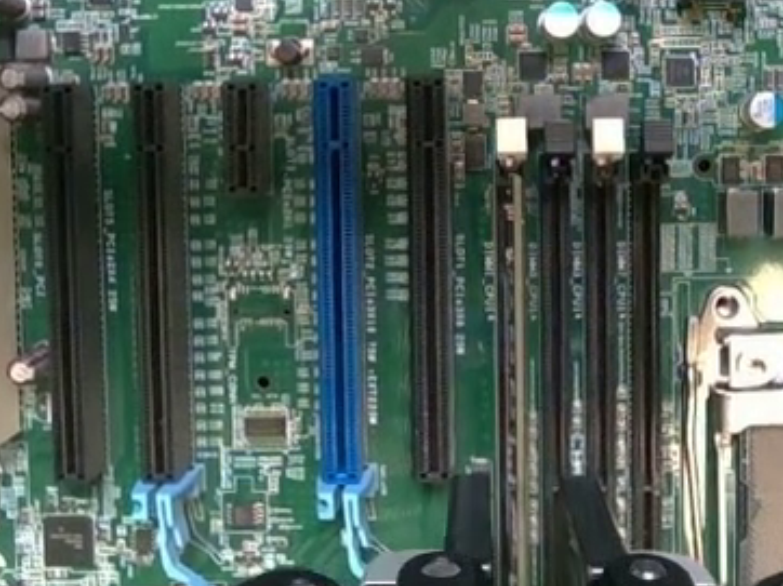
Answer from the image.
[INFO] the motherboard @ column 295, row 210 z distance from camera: 19.8 centimeters
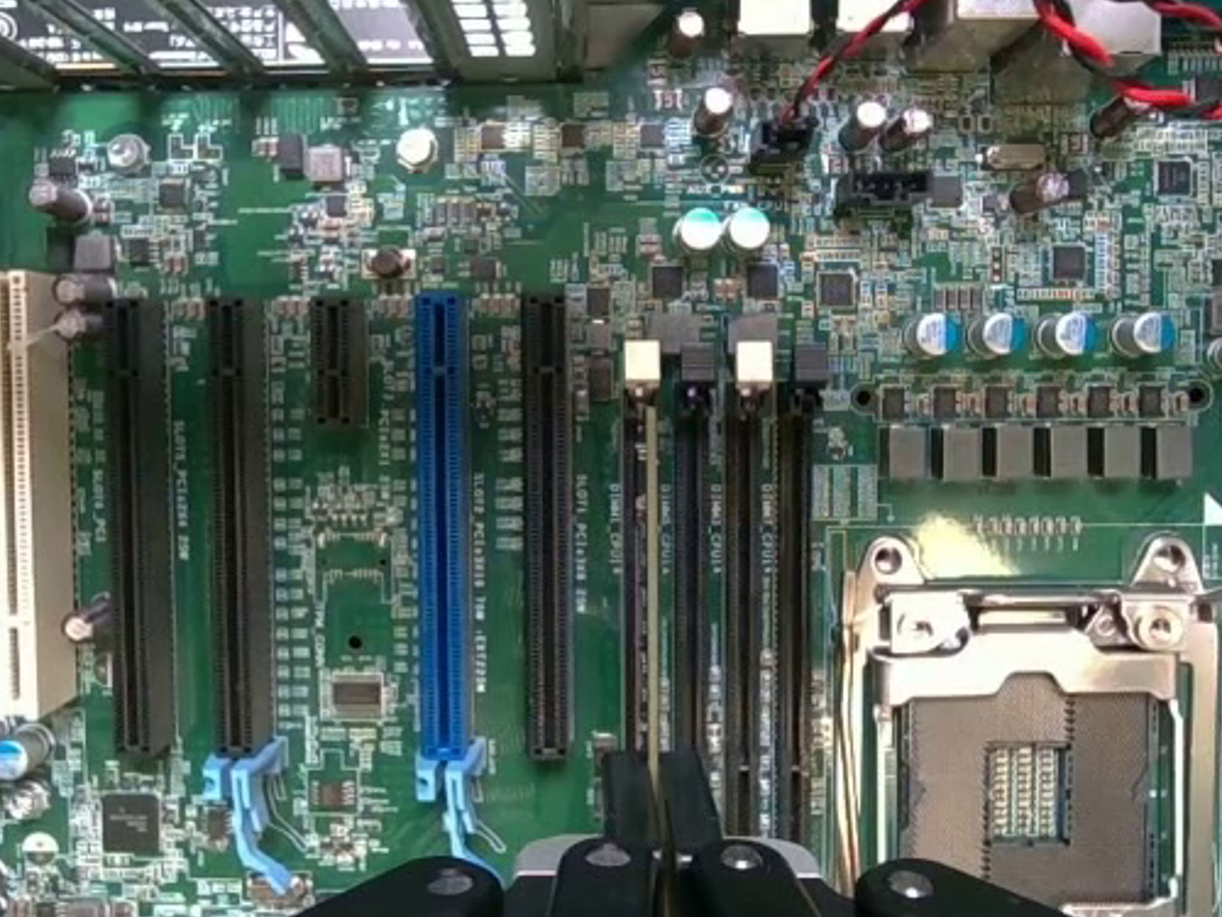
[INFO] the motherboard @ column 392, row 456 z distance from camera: 19.5 centimeters
